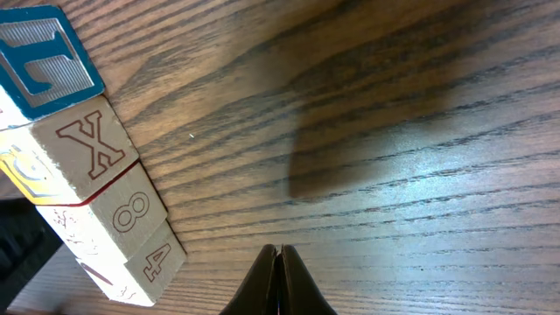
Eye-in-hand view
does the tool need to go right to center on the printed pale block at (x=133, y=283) no
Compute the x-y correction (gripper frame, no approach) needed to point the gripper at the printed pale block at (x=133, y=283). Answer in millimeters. left 61 mm, then down 28 mm
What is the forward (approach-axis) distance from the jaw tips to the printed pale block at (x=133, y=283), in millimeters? 14 mm
